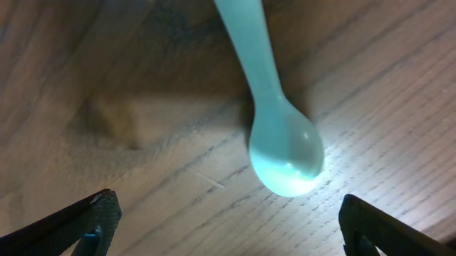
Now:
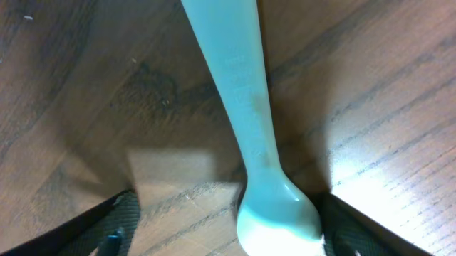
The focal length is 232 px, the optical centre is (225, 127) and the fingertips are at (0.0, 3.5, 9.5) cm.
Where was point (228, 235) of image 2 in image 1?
[230, 166]
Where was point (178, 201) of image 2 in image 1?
[186, 132]
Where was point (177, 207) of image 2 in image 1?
[185, 138]
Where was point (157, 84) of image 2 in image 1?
[169, 20]
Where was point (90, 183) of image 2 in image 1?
[107, 120]
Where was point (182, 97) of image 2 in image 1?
[190, 32]
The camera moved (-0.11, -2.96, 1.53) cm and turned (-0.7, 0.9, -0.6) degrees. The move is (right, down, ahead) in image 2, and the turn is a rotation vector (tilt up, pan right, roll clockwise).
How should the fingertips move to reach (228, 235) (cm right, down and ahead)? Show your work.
Same point in image 1: (230, 166)
Lens distortion: small
Without the rotation = (230, 166) rotated by (0.7, -0.9, 0.6) degrees = (226, 163)
Disparity in y = 163 - 235 = -72 px
Pixels from centre = 163 - 127 = 36 px
Depth = (focal length · move down - pixels from centre · move ahead) / disparity = (232 · (-2.96) - 36 · 1.53) / (-72) = (-686.72 - 55.08) / (-72) = -741.8 / (-72) = 10.3 cm
Right of the camera = (x - centre x) · depth / focal length = (228 - 225) · 10.3 / 232 = 0.1 cm
Down from the camera = (y - centre y) · depth / focal length = (235 - 127) · 10.3 / 232 = 4.8 cm
From the fingertips = (right, down, depth) - fingertips = (0.1, 4.8, 10.3) - (0.0, 3.5, 9.5) = (0.1, 1.3, 0.8) cm
Would the fingertips close on that exact spot? maybe
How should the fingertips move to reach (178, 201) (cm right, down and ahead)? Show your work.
Same point in image 1: (186, 132)
Lens distortion: small
Without the rotation = (186, 132) rotated by (0.7, -0.9, 0.6) degrees = (182, 129)
Disparity in y = 129 - 201 = -72 px
Pixels from centre = 129 - 127 = 2 px
Depth = (focal length · move down - pixels from centre · move ahead) / disparity = (232 · (-2.96) - 2 · 1.53) / (-72) = (-686.72 - 3.06) / (-72) = -689.78 / (-72) = 9.6 cm
Right of the camera = (x - centre x) · depth / focal length = (178 - 225) · 9.6 / 232 = -1.9 cm
Down from the camera = (y - centre y) · depth / focal length = (201 - 127) · 9.6 / 232 = 3.1 cm
From the fingertips = (right, down, depth) - fingertips = (-1.9, 3.1, 9.6) - (0.0, 3.5, 9.5) = (-1.9, -0.4, 0.1) cm
Would the fingertips close on that exact spot? yes
